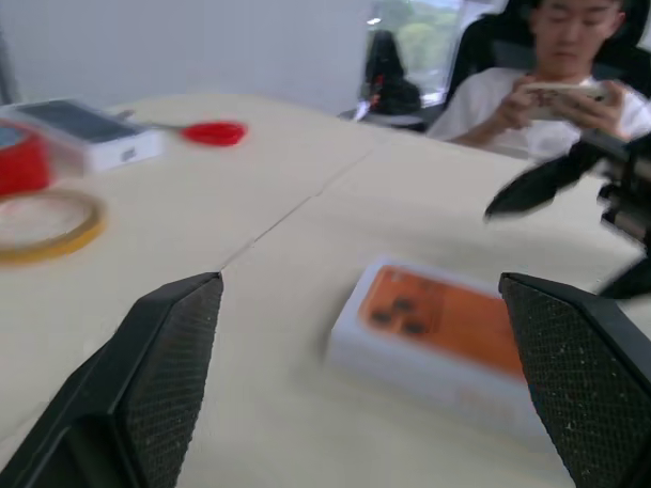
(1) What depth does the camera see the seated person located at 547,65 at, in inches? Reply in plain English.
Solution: The distance from the camera to the seated person located at 547,65 is 35.0 inches.
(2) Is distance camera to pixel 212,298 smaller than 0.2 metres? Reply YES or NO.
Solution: YES
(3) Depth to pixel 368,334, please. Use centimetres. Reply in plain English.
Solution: The camera sees pixel 368,334 at a depth of 23.3 centimetres.
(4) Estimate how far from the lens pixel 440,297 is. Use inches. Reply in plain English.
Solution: The camera sees pixel 440,297 at a depth of 10.7 inches.
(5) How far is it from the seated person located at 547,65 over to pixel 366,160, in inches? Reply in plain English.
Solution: Straight-line distance, the seated person located at 547,65 to pixel 366,160: 23.5 inches.
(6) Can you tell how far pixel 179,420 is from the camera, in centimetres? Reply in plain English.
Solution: The estimated depth of pixel 179,420 from the camera is 7.3 centimetres.
